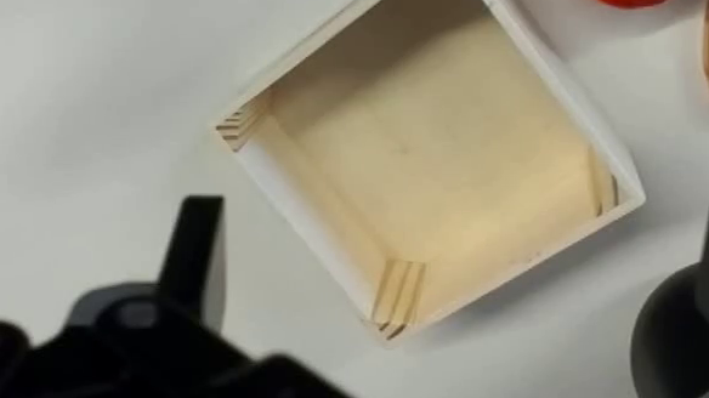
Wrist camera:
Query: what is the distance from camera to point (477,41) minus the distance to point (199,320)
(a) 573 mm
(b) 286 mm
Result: (b) 286 mm
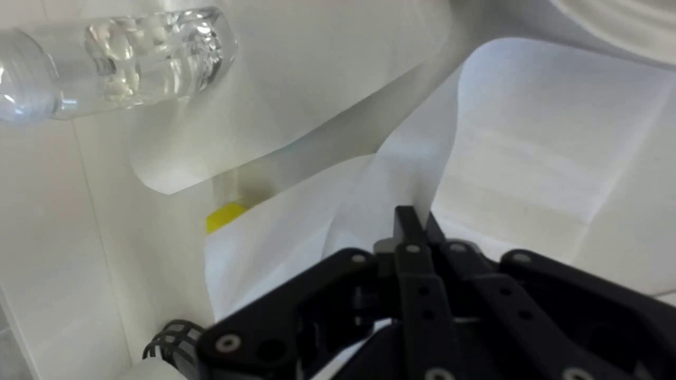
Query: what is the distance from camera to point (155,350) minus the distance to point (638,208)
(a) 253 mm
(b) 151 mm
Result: (a) 253 mm
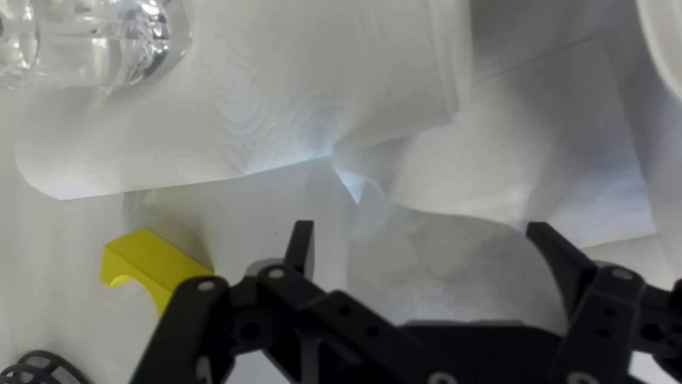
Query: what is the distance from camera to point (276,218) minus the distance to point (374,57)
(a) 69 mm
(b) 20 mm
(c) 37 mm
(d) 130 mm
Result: (a) 69 mm
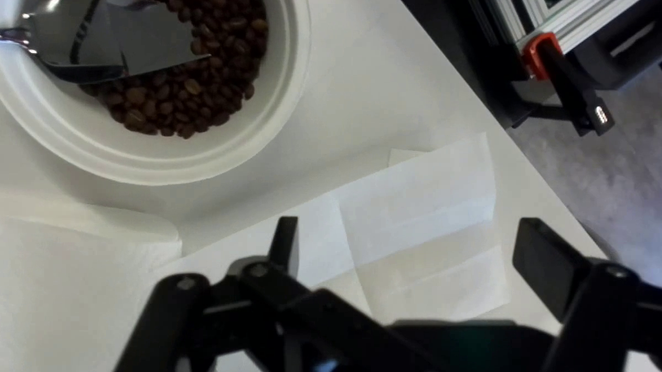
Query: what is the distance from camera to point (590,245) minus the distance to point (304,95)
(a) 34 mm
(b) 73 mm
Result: (b) 73 mm
